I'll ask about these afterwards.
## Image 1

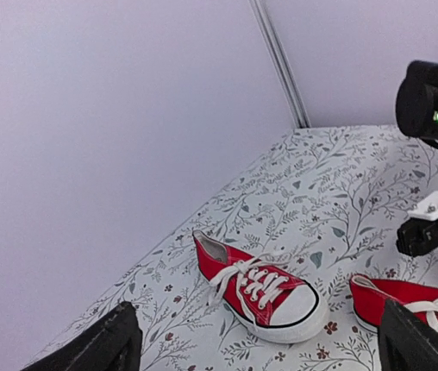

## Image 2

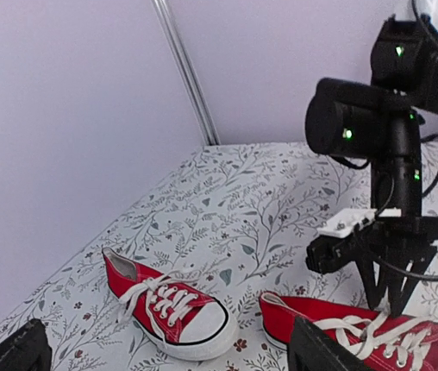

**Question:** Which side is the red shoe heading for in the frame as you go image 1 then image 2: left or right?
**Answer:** Left

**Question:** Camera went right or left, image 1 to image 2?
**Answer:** Right

